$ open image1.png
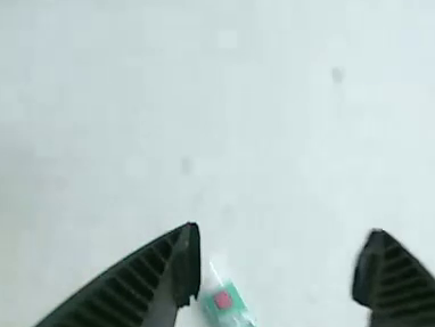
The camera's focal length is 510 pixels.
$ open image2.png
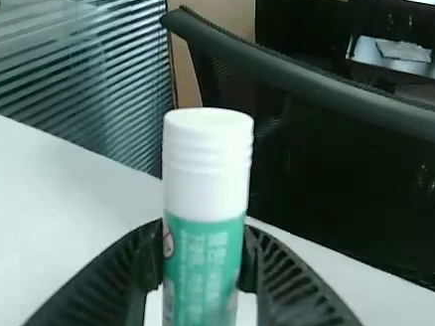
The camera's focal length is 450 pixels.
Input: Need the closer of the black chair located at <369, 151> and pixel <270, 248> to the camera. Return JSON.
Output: {"result": "pixel <270, 248>"}
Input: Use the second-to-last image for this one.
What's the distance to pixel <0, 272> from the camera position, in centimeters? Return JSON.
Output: {"result_cm": 28.9}
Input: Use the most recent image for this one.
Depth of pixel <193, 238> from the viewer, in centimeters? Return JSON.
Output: {"result_cm": 11.5}
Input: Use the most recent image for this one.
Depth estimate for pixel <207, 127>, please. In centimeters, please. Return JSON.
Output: {"result_cm": 10.6}
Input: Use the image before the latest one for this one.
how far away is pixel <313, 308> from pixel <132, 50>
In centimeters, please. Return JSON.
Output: {"result_cm": 20.3}
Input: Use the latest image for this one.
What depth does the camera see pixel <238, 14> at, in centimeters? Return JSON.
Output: {"result_cm": 119.9}
